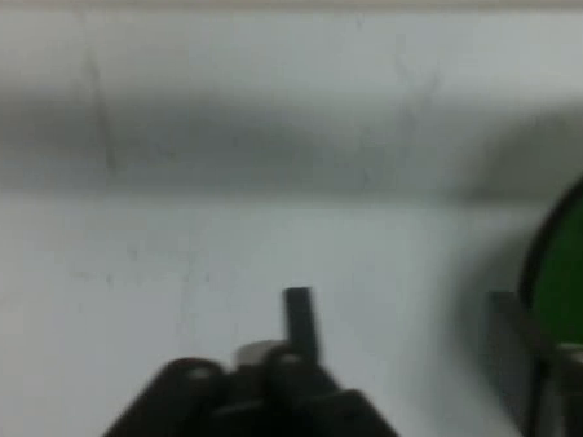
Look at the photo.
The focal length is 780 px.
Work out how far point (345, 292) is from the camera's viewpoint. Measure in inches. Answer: roughly 13.2 in
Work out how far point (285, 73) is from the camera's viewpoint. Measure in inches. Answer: roughly 13.8 in
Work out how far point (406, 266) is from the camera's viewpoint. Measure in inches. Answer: roughly 13.3 in
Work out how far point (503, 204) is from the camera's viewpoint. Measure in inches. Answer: roughly 13.3 in
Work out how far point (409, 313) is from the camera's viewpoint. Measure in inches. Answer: roughly 13.2 in
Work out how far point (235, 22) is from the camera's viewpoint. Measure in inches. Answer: roughly 13.9 in
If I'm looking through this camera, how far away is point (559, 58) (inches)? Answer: roughly 13.7 in
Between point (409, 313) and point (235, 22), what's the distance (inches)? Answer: roughly 6.0 in
